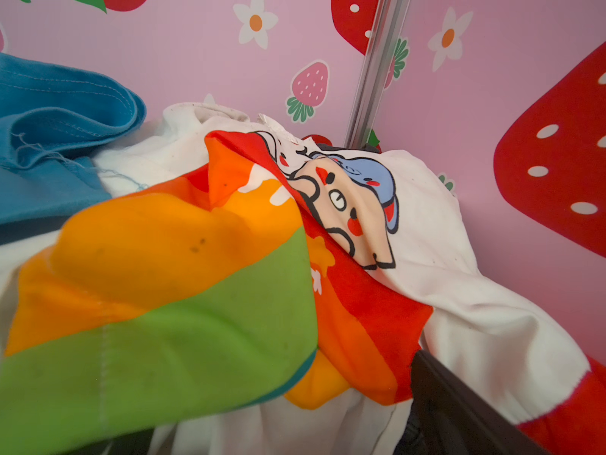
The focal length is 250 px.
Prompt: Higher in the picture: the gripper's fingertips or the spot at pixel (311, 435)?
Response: The gripper's fingertips

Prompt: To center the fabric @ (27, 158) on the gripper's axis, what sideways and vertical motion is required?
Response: Left by 14.8cm, then up by 5.2cm

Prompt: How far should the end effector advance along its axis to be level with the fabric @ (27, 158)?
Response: 8.7cm

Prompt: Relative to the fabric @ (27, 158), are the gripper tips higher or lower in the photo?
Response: Lower

